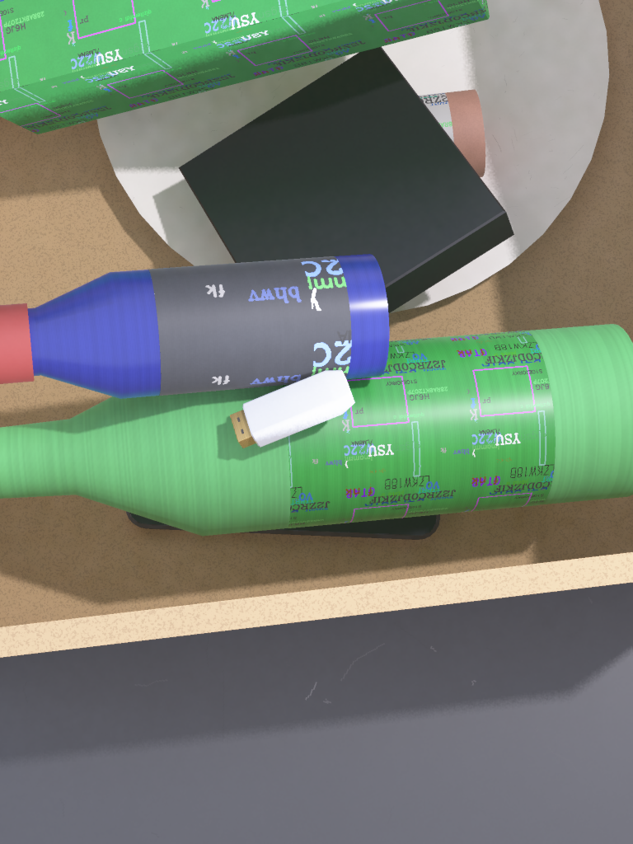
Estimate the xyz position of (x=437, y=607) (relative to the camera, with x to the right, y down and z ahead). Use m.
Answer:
(0.059, 0.091, 0.708)

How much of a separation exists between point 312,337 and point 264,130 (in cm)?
16.7

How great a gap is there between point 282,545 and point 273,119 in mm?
206

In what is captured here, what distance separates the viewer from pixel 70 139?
73.8cm

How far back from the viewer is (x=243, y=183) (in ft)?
2.19

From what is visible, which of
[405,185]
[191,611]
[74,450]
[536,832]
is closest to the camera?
[191,611]

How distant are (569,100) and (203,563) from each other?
29.5 cm

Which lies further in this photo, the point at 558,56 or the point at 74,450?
the point at 558,56

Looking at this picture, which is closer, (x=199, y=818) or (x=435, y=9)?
(x=435, y=9)

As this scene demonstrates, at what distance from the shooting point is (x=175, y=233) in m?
0.71

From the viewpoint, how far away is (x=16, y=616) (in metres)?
0.71

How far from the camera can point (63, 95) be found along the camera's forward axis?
2.078 ft

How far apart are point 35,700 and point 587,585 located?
0.32 metres

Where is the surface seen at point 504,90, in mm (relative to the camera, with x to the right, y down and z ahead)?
(96, -169, 735)

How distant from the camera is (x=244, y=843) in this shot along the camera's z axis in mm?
694

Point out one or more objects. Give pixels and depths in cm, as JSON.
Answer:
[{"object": "plug", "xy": [293, 409], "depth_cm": 55.4}]

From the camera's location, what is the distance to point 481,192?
0.62m

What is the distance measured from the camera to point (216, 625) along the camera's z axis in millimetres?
490
